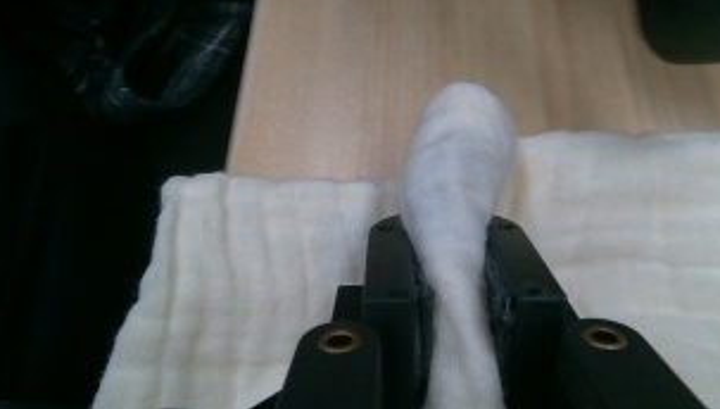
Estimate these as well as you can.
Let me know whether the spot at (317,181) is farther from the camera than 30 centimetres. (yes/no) no
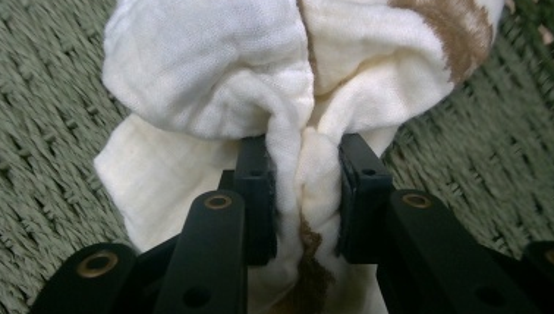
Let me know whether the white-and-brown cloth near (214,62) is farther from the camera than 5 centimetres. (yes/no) yes
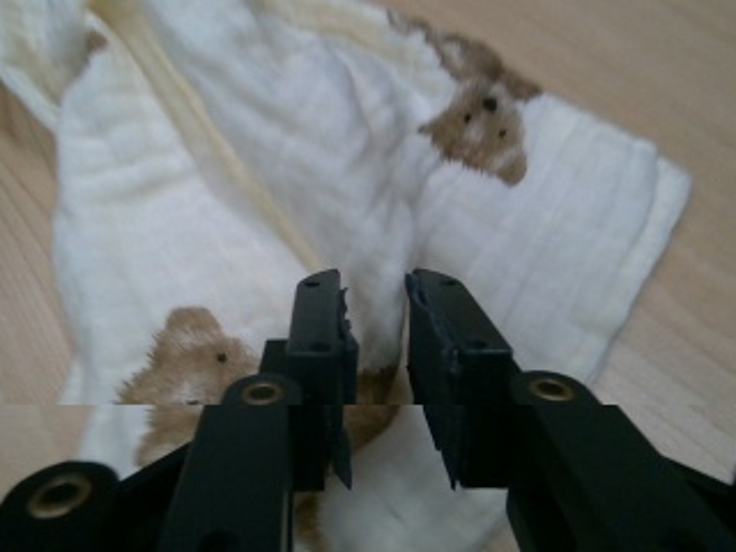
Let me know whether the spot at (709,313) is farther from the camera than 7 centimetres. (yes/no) yes
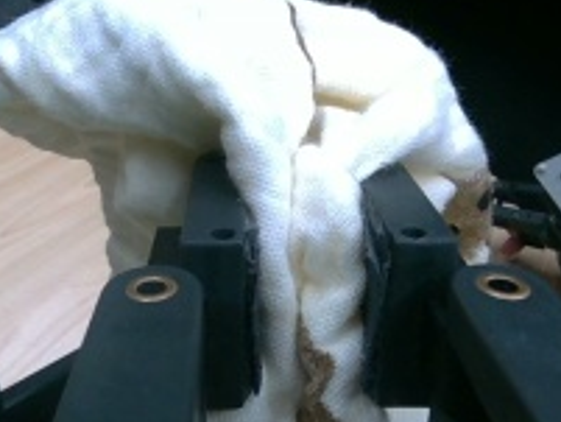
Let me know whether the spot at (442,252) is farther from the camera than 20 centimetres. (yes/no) no
